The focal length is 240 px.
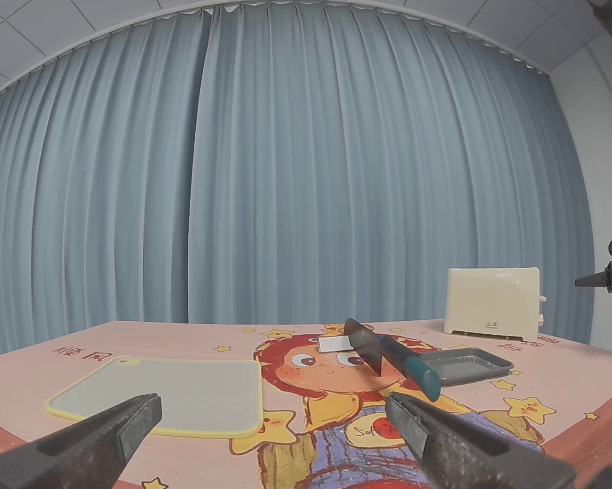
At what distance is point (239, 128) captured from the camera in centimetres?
122.6

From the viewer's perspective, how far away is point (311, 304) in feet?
3.729

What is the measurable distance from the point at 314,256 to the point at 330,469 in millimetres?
1034

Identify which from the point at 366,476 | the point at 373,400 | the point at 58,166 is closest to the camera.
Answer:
the point at 366,476

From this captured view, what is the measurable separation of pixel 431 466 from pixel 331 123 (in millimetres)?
1444

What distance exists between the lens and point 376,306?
118.4cm

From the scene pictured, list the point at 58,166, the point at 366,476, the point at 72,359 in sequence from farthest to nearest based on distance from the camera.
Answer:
the point at 58,166, the point at 72,359, the point at 366,476

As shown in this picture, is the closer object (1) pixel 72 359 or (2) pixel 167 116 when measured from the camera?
(1) pixel 72 359

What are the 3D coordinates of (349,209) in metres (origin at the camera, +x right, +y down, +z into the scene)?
(0.213, -0.175, 1.222)

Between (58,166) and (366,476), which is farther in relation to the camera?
(58,166)

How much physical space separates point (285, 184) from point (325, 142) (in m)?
0.326

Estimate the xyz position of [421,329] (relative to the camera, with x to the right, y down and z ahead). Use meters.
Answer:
(0.304, 0.209, 0.589)

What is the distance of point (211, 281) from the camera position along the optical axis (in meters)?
1.109

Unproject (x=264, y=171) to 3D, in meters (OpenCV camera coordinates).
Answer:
(-0.198, -0.369, 1.206)

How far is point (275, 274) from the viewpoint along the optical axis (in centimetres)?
112.4

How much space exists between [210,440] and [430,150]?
1553 mm

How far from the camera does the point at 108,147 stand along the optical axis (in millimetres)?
1143

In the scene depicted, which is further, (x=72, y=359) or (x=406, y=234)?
(x=406, y=234)

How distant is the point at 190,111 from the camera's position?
1.212 metres

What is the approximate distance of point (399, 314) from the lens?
1.194 meters

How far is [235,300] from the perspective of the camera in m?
1.097

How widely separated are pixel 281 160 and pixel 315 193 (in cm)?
24.2

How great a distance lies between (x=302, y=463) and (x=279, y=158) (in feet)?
4.070
